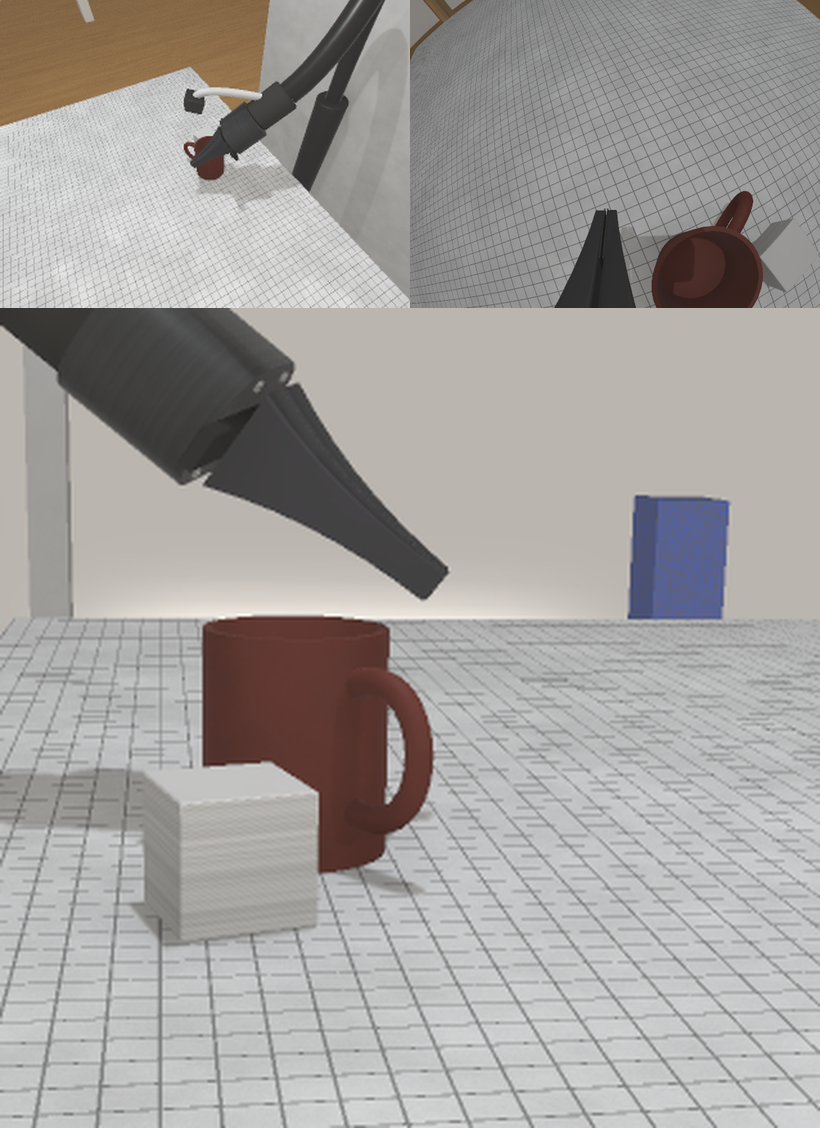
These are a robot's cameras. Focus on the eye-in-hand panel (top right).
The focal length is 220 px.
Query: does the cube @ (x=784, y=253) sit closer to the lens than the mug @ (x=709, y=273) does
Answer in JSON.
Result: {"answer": true}
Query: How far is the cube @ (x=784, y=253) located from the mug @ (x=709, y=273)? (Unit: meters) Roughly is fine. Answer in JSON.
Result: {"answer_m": 0.07}
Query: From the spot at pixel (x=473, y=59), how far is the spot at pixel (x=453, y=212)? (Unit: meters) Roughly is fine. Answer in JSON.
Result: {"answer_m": 0.33}
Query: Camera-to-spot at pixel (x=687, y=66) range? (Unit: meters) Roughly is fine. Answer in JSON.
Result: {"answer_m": 0.26}
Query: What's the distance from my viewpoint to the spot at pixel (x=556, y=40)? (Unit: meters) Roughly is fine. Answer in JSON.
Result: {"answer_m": 0.34}
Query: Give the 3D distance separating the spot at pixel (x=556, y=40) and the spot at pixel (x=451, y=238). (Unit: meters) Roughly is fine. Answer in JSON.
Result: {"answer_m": 0.35}
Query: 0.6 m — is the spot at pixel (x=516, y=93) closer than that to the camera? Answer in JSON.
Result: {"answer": true}
